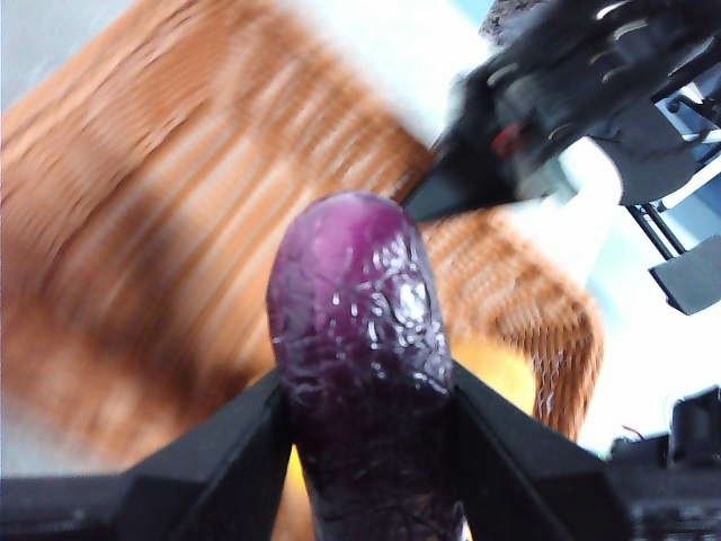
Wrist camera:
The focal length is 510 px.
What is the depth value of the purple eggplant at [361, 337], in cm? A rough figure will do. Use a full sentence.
Seen from the camera, the purple eggplant at [361, 337] lies at a depth of 9 cm.

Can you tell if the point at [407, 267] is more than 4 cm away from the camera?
Yes.

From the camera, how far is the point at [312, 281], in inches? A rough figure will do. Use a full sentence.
The camera sees the point at [312, 281] at a depth of 4 in.

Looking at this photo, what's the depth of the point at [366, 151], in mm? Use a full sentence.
The point at [366, 151] has a depth from the camera of 307 mm.

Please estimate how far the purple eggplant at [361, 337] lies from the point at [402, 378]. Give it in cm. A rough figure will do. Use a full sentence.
The direct distance between the purple eggplant at [361, 337] and the point at [402, 378] works out to 1 cm.

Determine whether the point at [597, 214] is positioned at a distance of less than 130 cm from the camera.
Yes.

